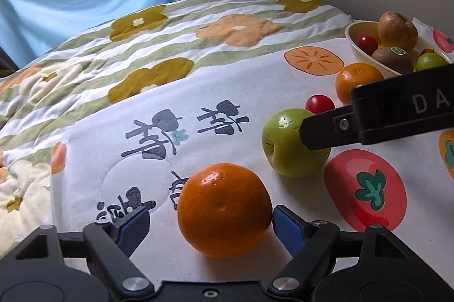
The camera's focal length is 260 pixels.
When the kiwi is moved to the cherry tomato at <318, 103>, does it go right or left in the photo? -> left
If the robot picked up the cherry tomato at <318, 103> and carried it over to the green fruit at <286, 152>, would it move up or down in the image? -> down
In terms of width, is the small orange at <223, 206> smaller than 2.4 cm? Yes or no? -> no
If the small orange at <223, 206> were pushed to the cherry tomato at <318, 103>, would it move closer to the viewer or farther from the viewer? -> farther
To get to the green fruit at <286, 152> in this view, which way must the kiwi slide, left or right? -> left
